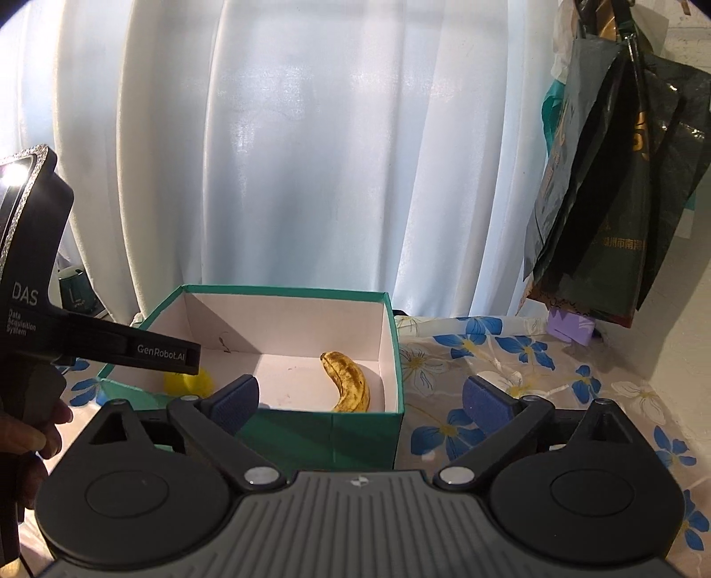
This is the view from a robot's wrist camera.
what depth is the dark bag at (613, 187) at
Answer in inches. 10.4
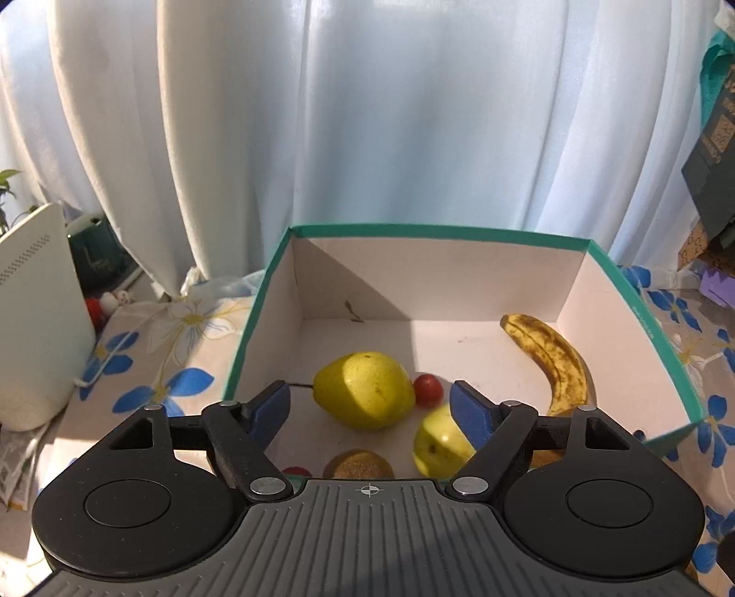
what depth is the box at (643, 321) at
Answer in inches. 8.0
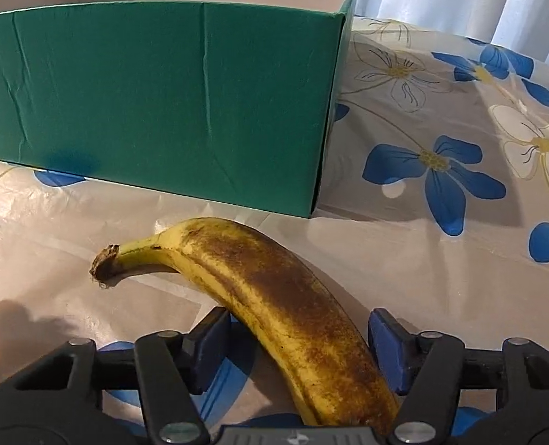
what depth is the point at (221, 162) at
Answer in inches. 7.6
